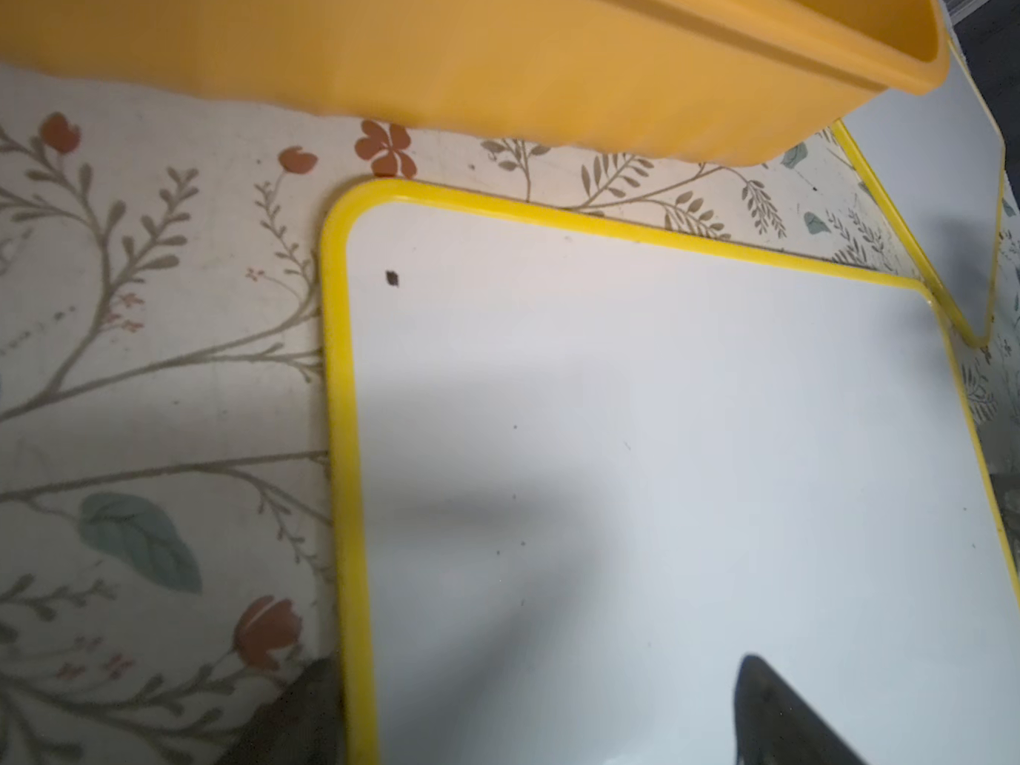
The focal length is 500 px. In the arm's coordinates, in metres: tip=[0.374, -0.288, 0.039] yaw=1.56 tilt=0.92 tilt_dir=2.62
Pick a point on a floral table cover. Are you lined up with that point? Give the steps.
Floral table cover: at (78, 529)
Where the gripper would land if lowered straight down: (480, 664)
Gap right in the picture: about -0.075 m
Gap up in the picture: about 0.026 m
Picture right, in the arm's axes = (cos(yaw), sin(yaw)) = (cos(1.56), sin(1.56)) = (0.011, 1.000)
Picture up, in the arm's axes = (-sin(yaw), cos(yaw)) = (-1.000, 0.011)
Move = gap right * picture right + gap up * picture up = -0.075 * (0.011, 1.000) + 0.026 * (-1.000, 0.011) = (-0.027, -0.075) m
Target = tip + move = (0.374, -0.288) + (-0.027, -0.075) = (0.347, -0.363) m
Distance to move = sqrt((-0.027)^2 + (-0.075)^2) = 0.080 m
Lined up (within 0.02 m)? 0.080 >= 0.02, so no
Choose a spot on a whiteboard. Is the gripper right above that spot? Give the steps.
Whiteboard: at (661, 470)
Where the gripper would land if lowered straight down: (480, 664)
Gap right in the picture: about 0.058 m
Gap up in the picture: about 0.047 m
Picture right, in the arm's axes = (cos(yaw), sin(yaw)) = (cos(1.56), sin(1.56)) = (0.011, 1.000)
Picture up, in the arm's axes = (-sin(yaw), cos(yaw)) = (-1.000, 0.011)
Move = gap right * picture right + gap up * picture up = 0.058 * (0.011, 1.000) + 0.047 * (-1.000, 0.011) = (-0.046, 0.059) m
Target = tip + move = (0.374, -0.288) + (-0.046, 0.059) = (0.328, -0.229) m
Distance to move = sqrt((-0.046)^2 + 0.059^2) = 0.075 m
Lined up (within 0.02 m)? 0.075 >= 0.02, so no
